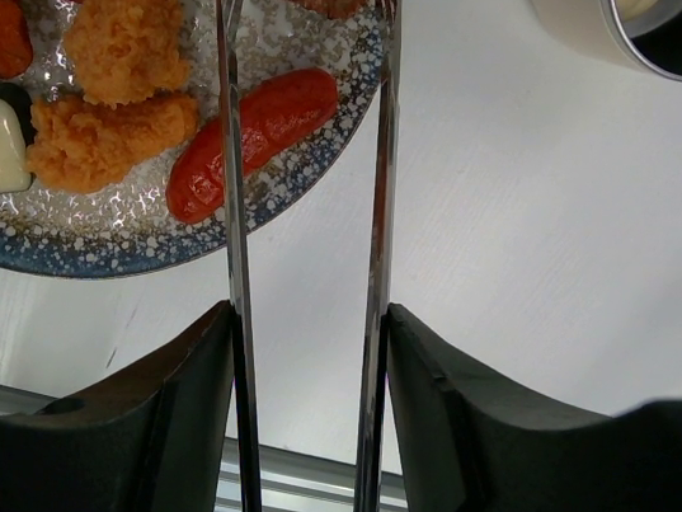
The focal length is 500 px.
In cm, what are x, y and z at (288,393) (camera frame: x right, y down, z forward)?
(-3.5, 9.1, 33.0)

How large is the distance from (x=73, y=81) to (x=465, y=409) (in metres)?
0.210

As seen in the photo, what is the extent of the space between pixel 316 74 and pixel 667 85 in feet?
0.637

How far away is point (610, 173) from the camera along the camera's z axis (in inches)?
11.33

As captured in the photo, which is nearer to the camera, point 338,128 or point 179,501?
point 179,501

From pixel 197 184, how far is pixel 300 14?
3.34 inches

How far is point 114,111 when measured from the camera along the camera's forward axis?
196 millimetres

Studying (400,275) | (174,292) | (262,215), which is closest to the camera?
(262,215)

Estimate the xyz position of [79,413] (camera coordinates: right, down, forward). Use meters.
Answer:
(-0.036, 0.022, 0.066)

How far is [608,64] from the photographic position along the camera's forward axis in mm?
254

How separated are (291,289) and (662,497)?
10.08 inches

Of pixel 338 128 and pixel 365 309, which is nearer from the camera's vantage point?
pixel 338 128

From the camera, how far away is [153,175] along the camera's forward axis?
0.759 ft

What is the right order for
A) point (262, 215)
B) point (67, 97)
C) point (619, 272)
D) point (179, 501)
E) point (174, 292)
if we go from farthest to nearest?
point (619, 272) → point (174, 292) → point (262, 215) → point (67, 97) → point (179, 501)

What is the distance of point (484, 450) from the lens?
64mm

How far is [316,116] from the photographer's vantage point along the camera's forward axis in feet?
0.676

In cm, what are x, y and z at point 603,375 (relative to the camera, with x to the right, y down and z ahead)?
(19.7, 9.0, 37.8)

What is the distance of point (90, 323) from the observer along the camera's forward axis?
0.904 feet

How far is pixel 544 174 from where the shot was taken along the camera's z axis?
0.280m

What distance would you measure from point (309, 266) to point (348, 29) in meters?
0.127

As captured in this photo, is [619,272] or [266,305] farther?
[619,272]

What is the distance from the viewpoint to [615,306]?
34.3 cm

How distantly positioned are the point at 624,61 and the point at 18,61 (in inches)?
9.25
